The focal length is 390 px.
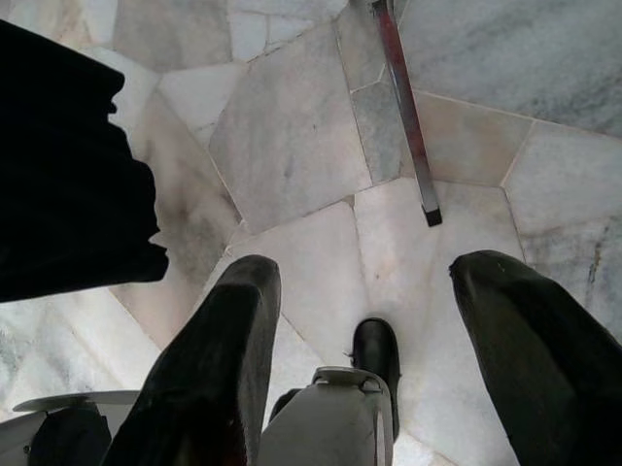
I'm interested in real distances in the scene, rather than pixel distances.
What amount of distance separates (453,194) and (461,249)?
0.288 feet

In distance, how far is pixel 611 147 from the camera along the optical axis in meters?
0.580

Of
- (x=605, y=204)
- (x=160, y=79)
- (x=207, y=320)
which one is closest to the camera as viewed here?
(x=207, y=320)

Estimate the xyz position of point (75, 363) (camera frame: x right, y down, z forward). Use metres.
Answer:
(-0.495, 0.281, 0.817)

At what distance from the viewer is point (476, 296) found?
86 millimetres

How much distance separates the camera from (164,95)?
803 mm

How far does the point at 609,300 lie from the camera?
1.863 feet

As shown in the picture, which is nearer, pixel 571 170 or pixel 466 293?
pixel 466 293

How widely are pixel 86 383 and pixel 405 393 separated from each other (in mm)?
641

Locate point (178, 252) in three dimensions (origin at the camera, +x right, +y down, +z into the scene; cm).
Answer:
(-25.9, 4.6, 76.0)

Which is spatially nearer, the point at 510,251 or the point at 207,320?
the point at 207,320

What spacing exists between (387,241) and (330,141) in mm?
201

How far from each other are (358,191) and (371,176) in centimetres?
3.5

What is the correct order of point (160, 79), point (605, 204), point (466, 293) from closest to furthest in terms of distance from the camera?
1. point (466, 293)
2. point (605, 204)
3. point (160, 79)

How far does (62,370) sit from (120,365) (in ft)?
0.502

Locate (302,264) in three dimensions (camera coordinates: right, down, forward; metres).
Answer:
(-0.016, 0.062, 0.687)

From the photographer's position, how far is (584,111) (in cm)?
59.3

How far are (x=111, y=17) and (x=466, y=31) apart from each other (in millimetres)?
745

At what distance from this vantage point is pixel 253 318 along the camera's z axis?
0.222 feet

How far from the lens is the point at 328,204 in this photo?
26.83 inches

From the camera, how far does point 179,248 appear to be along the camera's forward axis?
2.494 feet

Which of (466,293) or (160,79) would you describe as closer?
(466,293)

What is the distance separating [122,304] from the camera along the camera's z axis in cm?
78.9
